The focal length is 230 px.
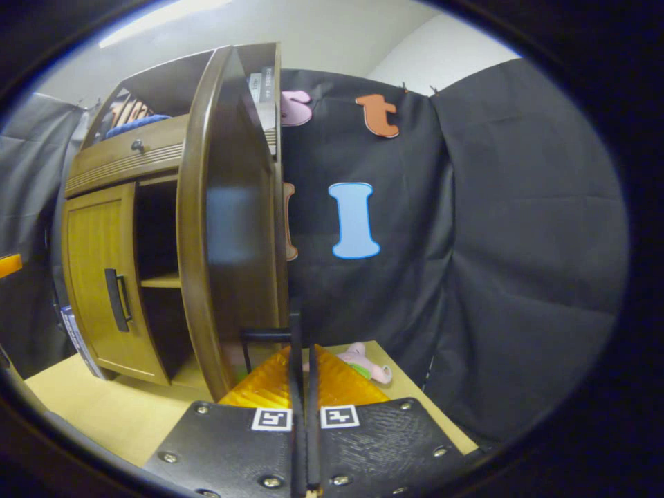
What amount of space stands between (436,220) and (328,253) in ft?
1.635

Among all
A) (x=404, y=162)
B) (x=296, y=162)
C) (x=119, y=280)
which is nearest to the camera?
(x=119, y=280)

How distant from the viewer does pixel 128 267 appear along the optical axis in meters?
0.281

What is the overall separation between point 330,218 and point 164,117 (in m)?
0.630

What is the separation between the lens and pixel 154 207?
40.5cm

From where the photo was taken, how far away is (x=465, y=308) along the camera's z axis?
2.644 feet

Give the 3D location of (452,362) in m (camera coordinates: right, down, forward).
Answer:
(0.610, 0.607, 0.833)

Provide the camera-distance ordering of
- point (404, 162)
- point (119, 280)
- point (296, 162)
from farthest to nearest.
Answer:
point (404, 162)
point (296, 162)
point (119, 280)

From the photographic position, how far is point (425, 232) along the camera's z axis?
33.88 inches

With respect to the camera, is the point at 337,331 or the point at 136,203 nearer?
the point at 136,203

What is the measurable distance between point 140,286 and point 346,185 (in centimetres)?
72.6

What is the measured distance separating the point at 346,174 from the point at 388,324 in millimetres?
690

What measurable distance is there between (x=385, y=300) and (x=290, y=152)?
0.737m

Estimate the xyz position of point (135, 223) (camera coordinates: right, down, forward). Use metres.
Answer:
(-0.360, -0.059, 0.288)

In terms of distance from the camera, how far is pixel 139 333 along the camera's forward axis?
28.5 centimetres

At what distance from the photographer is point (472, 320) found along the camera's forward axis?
2.510 ft

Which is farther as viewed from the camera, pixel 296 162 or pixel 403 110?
pixel 403 110

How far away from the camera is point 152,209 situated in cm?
40.8

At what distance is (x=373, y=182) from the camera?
2.656 feet

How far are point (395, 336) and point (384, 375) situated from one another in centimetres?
43.2

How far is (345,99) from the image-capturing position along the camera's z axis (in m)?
0.794

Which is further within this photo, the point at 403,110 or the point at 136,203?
the point at 403,110

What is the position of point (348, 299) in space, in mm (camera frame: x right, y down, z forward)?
(66, 212, 799)
